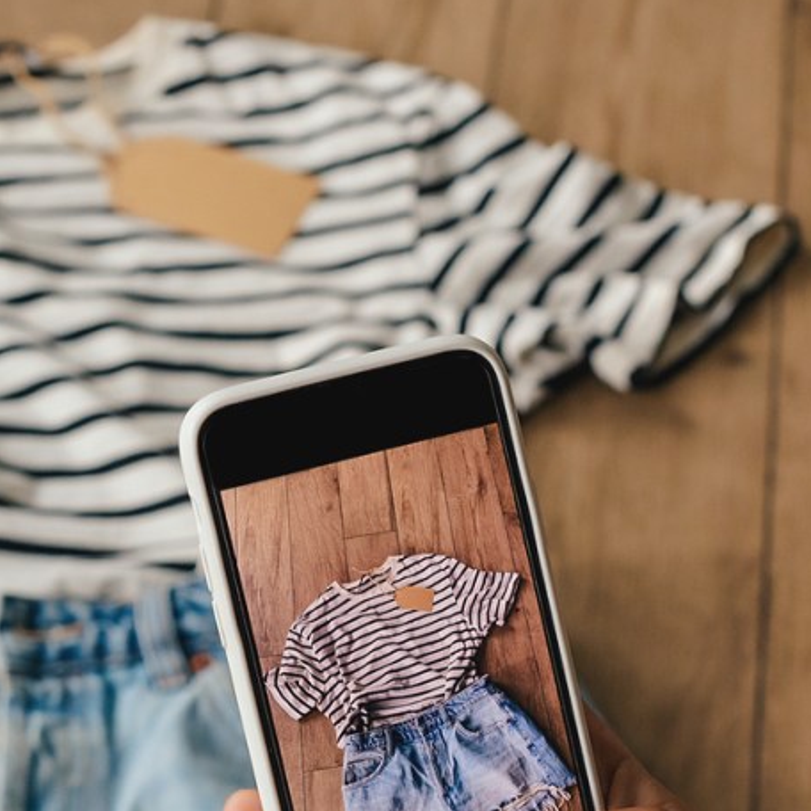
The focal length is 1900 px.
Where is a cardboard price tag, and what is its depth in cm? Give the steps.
Pixel: (208, 192)
Edge pixels: (107, 166), (301, 214)
Size in pixels = √((301 - 107)² + (214 - 166)²) = 200 px
True size ≈ 8.4 cm
Depth = focal length · true size / size in pixels = 1900 · 8.4 / 200 = 79.8 cm
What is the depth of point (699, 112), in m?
0.82
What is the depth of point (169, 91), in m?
0.82
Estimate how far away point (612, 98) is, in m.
0.83
